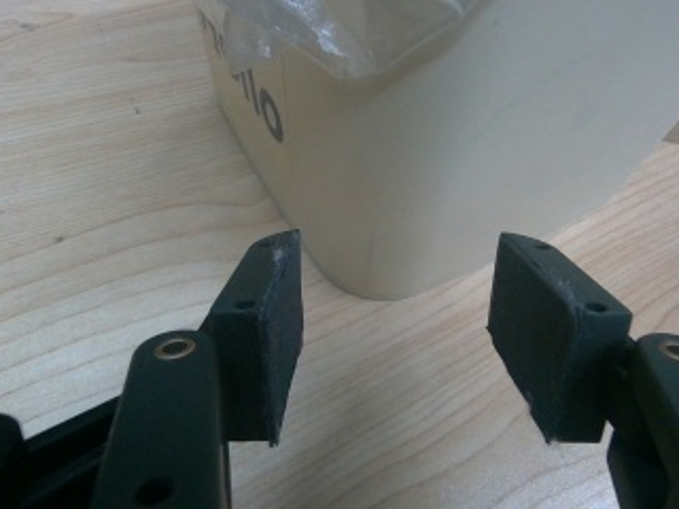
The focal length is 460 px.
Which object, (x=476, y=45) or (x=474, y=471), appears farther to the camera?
(x=474, y=471)

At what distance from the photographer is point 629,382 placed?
2.68 inches

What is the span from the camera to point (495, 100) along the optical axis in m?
0.088

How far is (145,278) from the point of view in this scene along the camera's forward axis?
15.4cm

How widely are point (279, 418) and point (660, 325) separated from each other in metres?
0.140

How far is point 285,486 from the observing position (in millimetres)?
119

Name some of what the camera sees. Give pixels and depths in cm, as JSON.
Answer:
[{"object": "cream square plastic tub", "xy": [499, 136], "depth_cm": 9.9}]

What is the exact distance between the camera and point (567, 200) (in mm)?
152

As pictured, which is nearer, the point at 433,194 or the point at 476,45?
the point at 476,45

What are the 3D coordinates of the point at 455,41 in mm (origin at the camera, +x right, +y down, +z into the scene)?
(19, -34, 73)

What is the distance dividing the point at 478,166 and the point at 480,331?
0.063m

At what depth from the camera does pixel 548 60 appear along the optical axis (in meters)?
0.086

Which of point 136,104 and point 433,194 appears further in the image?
point 136,104

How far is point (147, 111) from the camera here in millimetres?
201

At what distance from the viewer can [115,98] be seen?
0.205 metres

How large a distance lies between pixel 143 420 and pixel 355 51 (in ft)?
0.204

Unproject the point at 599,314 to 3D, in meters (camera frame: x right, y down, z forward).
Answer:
(0.040, 0.009, 0.070)

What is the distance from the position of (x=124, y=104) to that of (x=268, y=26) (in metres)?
0.154
